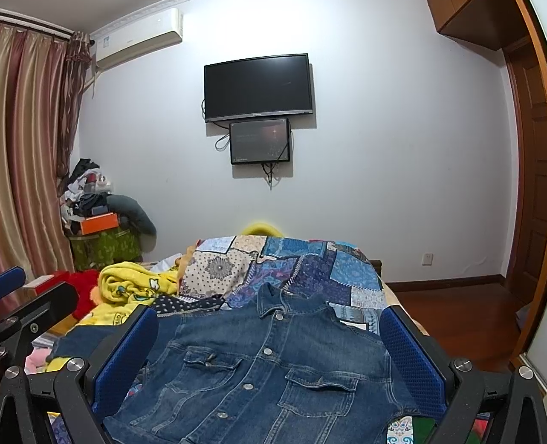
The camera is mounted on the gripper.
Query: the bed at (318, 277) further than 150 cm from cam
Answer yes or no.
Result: No
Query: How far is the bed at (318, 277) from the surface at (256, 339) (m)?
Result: About 0.393 m
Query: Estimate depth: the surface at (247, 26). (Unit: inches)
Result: About 60.2 in
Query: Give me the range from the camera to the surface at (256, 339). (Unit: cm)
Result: About 52.3 cm
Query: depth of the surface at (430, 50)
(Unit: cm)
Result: About 139.8 cm
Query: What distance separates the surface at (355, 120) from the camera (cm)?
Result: About 160.1 cm
